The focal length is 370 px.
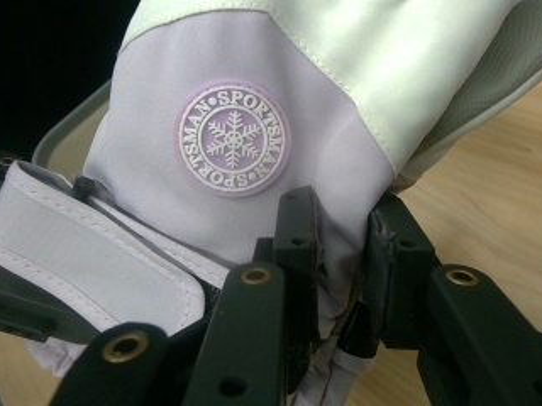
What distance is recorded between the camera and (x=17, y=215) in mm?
95

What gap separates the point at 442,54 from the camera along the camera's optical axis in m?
0.078

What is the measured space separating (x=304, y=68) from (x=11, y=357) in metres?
0.360

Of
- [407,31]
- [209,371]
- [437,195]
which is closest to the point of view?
[209,371]

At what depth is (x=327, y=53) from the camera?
0.082 m

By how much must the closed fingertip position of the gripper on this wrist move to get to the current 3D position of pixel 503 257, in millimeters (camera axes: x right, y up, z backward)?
(135, -30, -118)

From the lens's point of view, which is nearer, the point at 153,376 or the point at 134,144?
the point at 153,376

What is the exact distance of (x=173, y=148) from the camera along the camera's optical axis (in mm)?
89

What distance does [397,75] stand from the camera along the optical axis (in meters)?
0.081

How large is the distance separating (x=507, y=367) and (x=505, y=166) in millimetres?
265

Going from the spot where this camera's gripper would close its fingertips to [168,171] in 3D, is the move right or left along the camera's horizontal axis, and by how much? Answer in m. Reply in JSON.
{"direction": "left", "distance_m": 0.043}

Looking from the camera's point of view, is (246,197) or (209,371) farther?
(246,197)

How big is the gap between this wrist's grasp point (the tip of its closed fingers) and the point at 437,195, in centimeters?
19.4

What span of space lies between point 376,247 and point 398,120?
3.0 centimetres

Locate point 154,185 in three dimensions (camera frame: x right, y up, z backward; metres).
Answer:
(-0.028, 0.004, -0.093)

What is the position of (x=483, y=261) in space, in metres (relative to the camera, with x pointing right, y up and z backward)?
(0.141, -0.039, -0.234)

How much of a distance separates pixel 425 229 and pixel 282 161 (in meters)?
0.206

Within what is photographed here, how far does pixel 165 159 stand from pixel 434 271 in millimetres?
65

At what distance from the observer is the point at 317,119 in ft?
0.286

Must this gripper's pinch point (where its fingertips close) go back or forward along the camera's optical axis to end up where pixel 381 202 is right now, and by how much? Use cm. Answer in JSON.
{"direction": "back", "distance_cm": 1.9}

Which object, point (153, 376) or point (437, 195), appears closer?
point (153, 376)

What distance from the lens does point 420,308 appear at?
75mm

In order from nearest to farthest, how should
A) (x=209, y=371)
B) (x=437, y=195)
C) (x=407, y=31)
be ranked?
(x=209, y=371), (x=407, y=31), (x=437, y=195)

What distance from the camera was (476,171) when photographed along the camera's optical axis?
27.0 cm

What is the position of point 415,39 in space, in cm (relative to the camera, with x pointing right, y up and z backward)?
(3.2, 3.6, -7.9)

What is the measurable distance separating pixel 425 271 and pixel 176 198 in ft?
0.197

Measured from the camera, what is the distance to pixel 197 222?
94 mm
